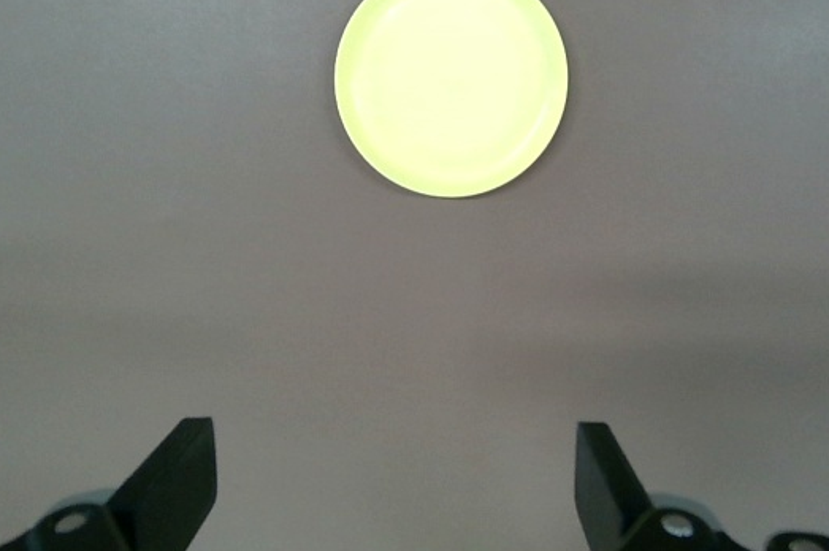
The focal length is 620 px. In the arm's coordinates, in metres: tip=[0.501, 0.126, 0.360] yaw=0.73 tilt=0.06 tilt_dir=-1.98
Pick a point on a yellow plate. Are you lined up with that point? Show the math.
Yellow plate: pixel (450, 54)
Spot straight below the gripper: (447, 226)
Error right in the image ≈ 0.004 m
Error up in the image ≈ 0.141 m
Image right, in the arm's axes = (cos(yaw), sin(yaw)) = (cos(0.73), sin(0.73)) = (0.745, 0.667)
Image up, in the arm's axes = (-sin(yaw), cos(yaw)) = (-0.667, 0.745)
Move = error right × image right + error up × image up = 0.004 × (0.745, 0.667) + 0.141 × (-0.667, 0.745) = (-0.091, 0.108) m
Goal = tip + move = (0.501, 0.126) + (-0.091, 0.108) = (0.410, 0.234) m
Distance to move = √((-0.091)² + 0.108²) = 0.141 m
Lined up (within 0.02 m)? 0.141 ≥ 0.02, so no
